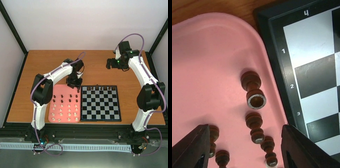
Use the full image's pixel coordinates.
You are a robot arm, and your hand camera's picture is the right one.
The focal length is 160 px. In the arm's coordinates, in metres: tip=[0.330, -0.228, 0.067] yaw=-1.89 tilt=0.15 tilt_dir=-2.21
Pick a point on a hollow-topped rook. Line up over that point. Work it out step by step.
Hollow-topped rook: pixel (256, 96)
Where the gripper would land: (237, 88)
Gap right in the picture ≈ 0.010 m
Gap up in the picture ≈ 0.012 m (measured in the arm's xy plane; from this camera angle, the point appears below the landing spot)
Picture right, in the arm's axes = (cos(yaw), sin(yaw)) = (cos(-1.89), sin(-1.89)) = (-0.314, -0.949)
Picture up, in the arm's axes = (-sin(yaw), cos(yaw)) = (0.949, -0.314)
Move = gap right × picture right + gap up × picture up = 0.010 × (-0.314, -0.949) + 0.012 × (0.949, -0.314) = (0.008, -0.013) m
Goal = tip + move = (0.330, -0.228) + (0.008, -0.013) = (0.338, -0.241) m
Length of the move = √(0.008² + (-0.013)²) = 0.015 m
Lined up already (within 0.02 m)? 0.015 < 0.02, so yes
